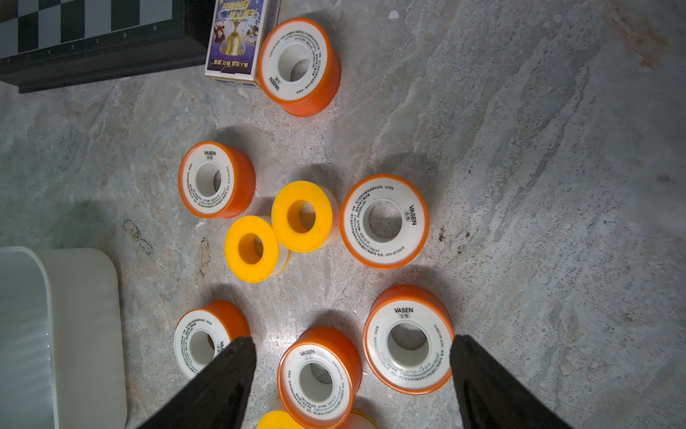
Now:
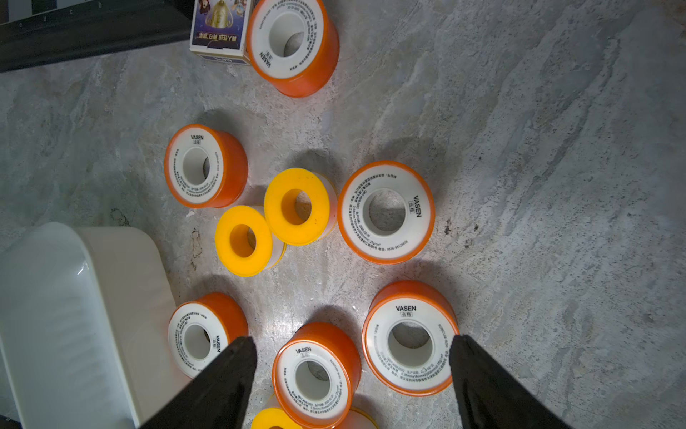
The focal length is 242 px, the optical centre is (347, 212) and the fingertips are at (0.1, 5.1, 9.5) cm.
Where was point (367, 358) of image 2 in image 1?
[368, 358]
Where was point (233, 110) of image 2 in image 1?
[243, 128]
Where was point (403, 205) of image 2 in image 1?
[399, 214]
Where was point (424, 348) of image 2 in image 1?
[422, 349]
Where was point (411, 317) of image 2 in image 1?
[408, 318]
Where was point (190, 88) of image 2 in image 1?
[203, 108]
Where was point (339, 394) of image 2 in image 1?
[341, 395]
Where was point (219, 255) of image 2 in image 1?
[227, 263]
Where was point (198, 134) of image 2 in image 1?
[211, 150]
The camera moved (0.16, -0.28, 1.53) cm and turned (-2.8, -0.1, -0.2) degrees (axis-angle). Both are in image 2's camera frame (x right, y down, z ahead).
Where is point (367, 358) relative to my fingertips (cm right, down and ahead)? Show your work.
Match in image 1: (368, 358)
Lens distortion: small
Corrected for the turn = (368, 358) rotated by (2.8, 0.1, 0.2) degrees = (367, 342)
Disparity in y = 342 - 358 = -16 px
Pixels from centre = 342 - 212 = 130 px
Depth = (focal length * move down - pixels from centre * move ahead) / disparity = (242 * (-0.28) - 130 * 1.53) / (-16) = (-67.76 - 198.9) / (-16) = -266.66 / (-16) = 16.7 cm
Right of the camera ~ 1.4 cm
Down from the camera ~ 9.4 cm
From the fingertips = (right, down, depth) - fingertips = (1.4, 9.4, 16.7) - (0.1, 5.1, 9.5) = (1.3, 4.3, 7.2) cm
Between the fingers? no
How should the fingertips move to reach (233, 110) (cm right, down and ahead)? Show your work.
Match in image 1: (243, 128)
Lens distortion: small
Corrected for the turn = (243, 128) rotated by (2.8, 0.1, 0.2) degrees = (242, 114)
Disparity in x = 242 - 233 = 9 px, too small to triangulate
Estimated depth ~ 22.5 cm
Right of the camera ~ -10.6 cm
Down from the camera ~ -8.9 cm
From the fingertips = (right, down, depth) - fingertips = (-10.6, -8.9, 22.5) - (0.1, 5.1, 9.5) = (-10.7, -14.0, 13.0) cm
Between the fingers? no
